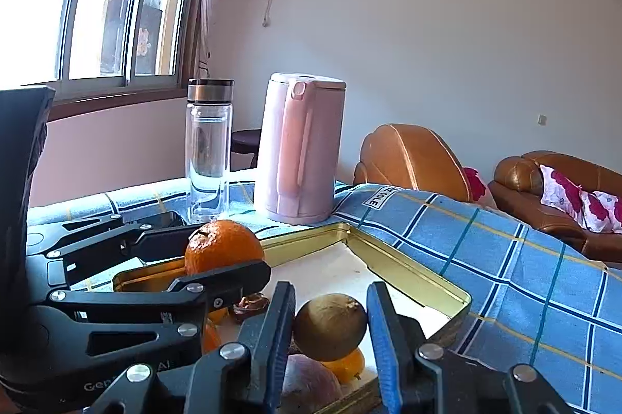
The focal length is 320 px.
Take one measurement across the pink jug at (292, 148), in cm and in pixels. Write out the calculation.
Actual size ≈ 12.5 cm
Edge pixels: (260, 145), (338, 153)
Size in the image = √((338 - 260)² + (153 - 145)²) = 78 px
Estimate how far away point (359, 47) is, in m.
2.248
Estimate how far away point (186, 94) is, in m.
1.932
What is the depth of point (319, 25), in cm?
219.3
